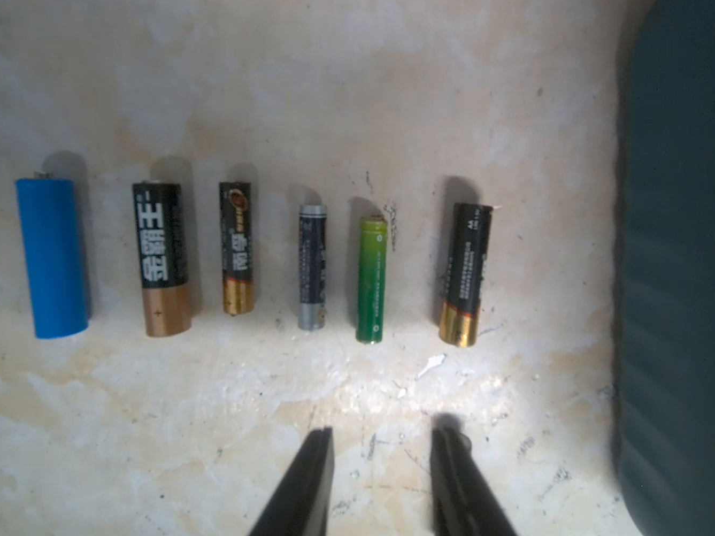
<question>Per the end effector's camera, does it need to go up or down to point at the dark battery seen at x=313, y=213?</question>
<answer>up</answer>
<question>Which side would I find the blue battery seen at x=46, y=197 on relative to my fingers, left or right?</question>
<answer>left</answer>
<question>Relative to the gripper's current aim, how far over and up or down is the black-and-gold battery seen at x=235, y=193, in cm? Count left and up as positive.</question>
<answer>5.2, 4.8</answer>
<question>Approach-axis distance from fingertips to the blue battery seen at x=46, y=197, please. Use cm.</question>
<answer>4.4</answer>
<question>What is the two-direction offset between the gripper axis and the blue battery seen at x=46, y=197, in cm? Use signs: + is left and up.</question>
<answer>10.8, 4.9</answer>
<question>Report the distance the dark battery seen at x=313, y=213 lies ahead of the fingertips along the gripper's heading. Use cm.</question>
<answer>5.1</answer>
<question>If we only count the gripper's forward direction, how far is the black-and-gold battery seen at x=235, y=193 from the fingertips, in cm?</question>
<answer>5.1</answer>
